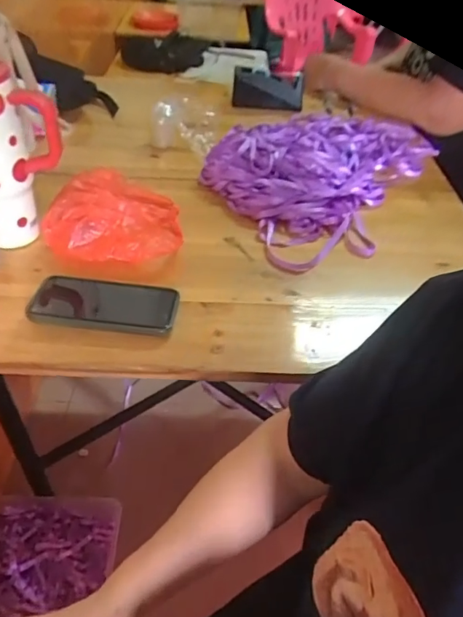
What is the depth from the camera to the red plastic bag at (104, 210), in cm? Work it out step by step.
Edge pixels: (41, 222), (180, 225)
Actual span across the view ≈ 19.0 cm
Apparent span = √((180 - 41)² + (225 - 222)²) = 139 px
Focal length ≈ 490 px
Depth = focal length × actual span / apparent span = 490 × 19.0 / 139 = 67.0 cm
